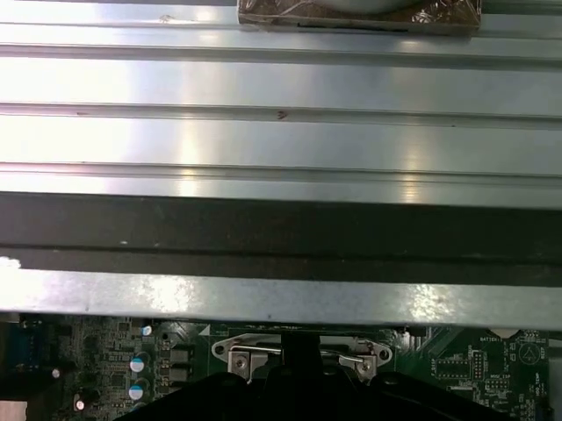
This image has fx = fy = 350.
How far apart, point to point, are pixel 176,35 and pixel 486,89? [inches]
8.3 inches.
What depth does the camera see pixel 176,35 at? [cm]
23.3 centimetres.
